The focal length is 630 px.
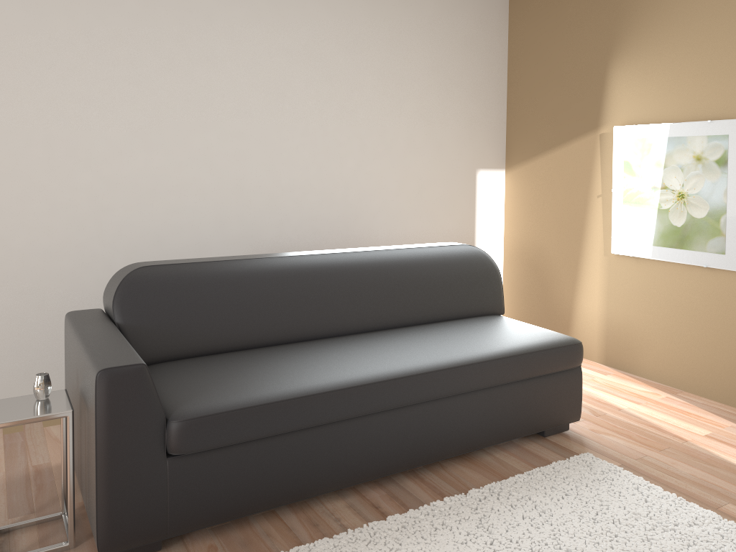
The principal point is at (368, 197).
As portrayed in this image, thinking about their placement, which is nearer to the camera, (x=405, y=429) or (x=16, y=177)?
(x=405, y=429)

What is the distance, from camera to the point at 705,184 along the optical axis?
353 cm

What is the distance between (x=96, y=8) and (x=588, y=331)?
3617 mm

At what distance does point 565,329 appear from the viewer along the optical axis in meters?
4.44

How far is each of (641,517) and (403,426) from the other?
2.99 feet

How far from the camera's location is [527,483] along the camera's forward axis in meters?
2.51

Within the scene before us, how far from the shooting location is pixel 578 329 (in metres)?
4.34

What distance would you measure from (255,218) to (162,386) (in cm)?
167

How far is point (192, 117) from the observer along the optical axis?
3664mm

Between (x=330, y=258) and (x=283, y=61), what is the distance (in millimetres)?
1420

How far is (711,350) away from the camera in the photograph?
354cm

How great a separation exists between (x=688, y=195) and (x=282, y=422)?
8.76 feet

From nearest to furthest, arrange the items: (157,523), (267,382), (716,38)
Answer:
1. (157,523)
2. (267,382)
3. (716,38)

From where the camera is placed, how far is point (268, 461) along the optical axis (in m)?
2.24

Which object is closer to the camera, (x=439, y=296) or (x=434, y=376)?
(x=434, y=376)

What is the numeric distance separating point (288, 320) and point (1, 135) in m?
1.74

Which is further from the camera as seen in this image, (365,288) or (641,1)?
(641,1)

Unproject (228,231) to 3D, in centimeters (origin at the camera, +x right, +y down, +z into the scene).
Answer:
(-84, 20, 381)

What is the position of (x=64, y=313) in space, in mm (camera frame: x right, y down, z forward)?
(-1613, 616, 3359)

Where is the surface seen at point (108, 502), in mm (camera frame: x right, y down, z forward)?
(-808, 948, 1967)

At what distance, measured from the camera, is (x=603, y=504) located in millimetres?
2360

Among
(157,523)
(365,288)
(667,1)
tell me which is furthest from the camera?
(667,1)

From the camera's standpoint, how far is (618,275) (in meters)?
4.06
